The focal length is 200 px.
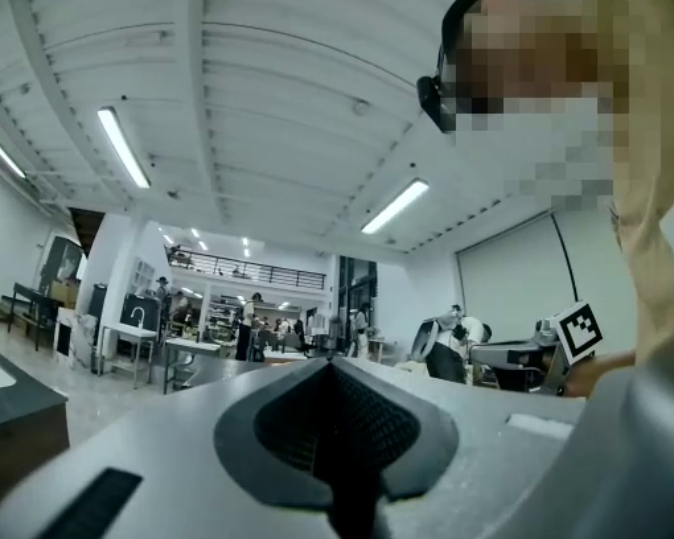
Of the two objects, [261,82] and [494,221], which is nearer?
[261,82]

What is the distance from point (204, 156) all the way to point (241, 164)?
428 millimetres

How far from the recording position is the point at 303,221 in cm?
313.7

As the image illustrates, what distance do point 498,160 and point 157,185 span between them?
440.2cm

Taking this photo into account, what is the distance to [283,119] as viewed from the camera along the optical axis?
1440 mm

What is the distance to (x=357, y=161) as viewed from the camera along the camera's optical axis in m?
1.927

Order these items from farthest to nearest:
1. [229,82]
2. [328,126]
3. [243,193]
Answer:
1. [243,193]
2. [328,126]
3. [229,82]

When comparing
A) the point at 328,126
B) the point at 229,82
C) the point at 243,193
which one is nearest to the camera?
the point at 229,82

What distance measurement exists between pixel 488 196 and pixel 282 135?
8.874ft

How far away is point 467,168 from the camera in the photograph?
186.2 centimetres

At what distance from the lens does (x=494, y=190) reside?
7.048 ft

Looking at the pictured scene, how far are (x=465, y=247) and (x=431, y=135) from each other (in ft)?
6.847

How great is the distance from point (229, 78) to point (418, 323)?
4.447 metres

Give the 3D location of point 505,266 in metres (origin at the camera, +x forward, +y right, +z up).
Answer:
(2.469, 2.497, 0.009)

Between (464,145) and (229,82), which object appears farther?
(464,145)

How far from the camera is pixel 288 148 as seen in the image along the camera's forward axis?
1.761 meters

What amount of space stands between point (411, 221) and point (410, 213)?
0.785ft

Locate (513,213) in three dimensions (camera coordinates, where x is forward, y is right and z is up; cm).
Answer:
(220.6, 247.9, 73.9)

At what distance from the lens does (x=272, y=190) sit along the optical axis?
7.896 ft

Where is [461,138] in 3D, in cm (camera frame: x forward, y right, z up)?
(150.0, 121.2, 123.7)

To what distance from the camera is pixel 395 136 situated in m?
1.592

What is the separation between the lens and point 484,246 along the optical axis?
109.84 inches

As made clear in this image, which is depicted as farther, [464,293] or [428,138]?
[464,293]
